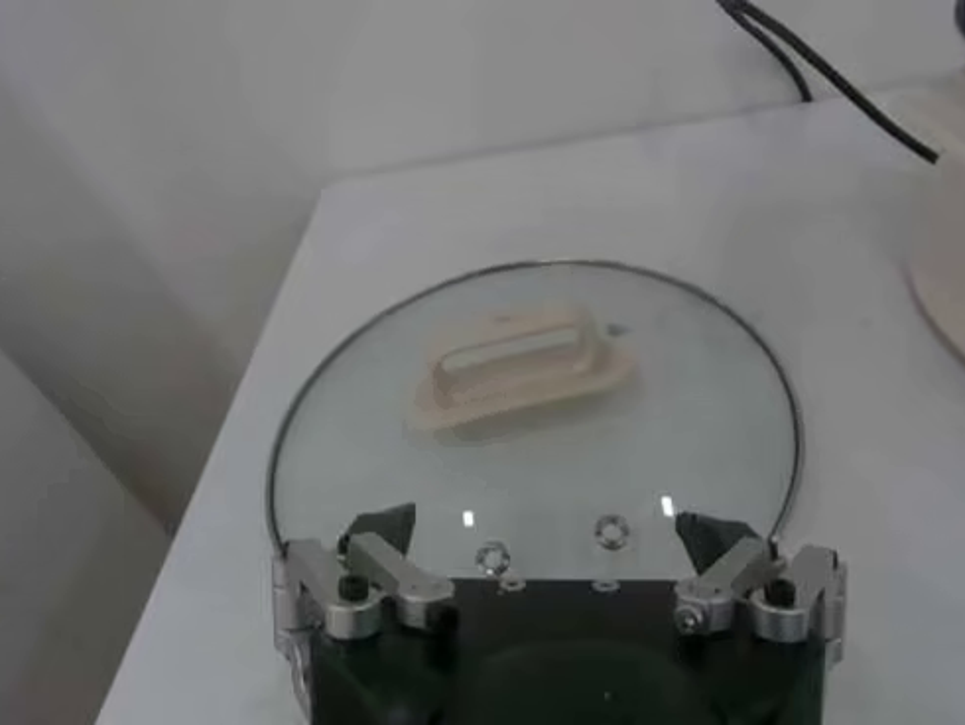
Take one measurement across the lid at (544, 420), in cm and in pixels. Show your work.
Real span ≈ 28.3 cm
Edges: (286, 420), (798, 420)
Span in pixels = 798 - 286 = 512 px
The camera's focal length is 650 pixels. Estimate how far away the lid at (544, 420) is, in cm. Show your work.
Depth = focal length · real span / span in pixels = 650 · 28.3 / 512 = 35.9 cm
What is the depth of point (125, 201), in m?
0.617
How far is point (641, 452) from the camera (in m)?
0.323
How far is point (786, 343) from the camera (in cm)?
37.0
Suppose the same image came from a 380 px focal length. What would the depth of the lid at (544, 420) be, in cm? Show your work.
Depth = focal length · real span / span in pixels = 380 · 28.3 / 512 = 21.0 cm
